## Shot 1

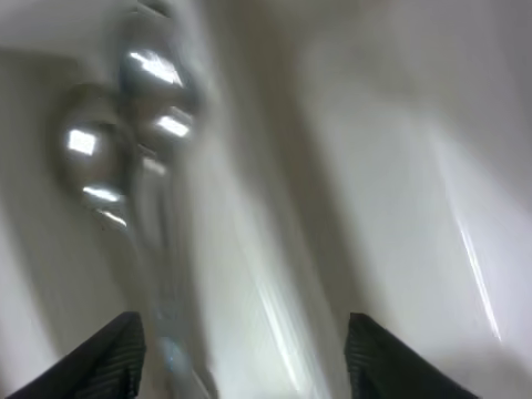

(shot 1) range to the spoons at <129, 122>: 17.7 cm
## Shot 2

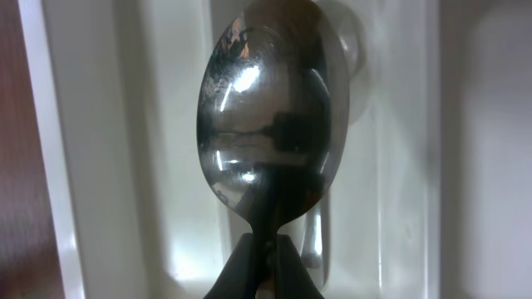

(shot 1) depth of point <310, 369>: 18.9 cm
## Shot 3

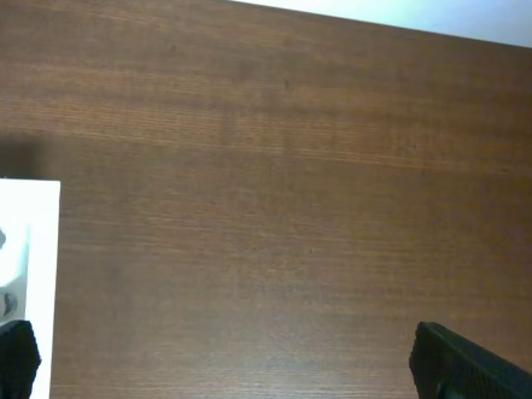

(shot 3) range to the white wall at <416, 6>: 39.2 cm
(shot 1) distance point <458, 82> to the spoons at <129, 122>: 16.1 cm
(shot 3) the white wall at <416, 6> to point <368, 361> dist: 33.6 cm
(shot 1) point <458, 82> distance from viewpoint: 17.6 cm
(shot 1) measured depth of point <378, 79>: 18.0 cm
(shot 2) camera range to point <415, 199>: 16.9 cm
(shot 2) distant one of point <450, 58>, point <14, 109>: point <14, 109>
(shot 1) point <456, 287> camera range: 18.6 cm
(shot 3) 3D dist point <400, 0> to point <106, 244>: 35.0 cm
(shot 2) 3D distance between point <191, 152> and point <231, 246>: 7.5 cm
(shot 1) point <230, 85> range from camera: 17.8 cm
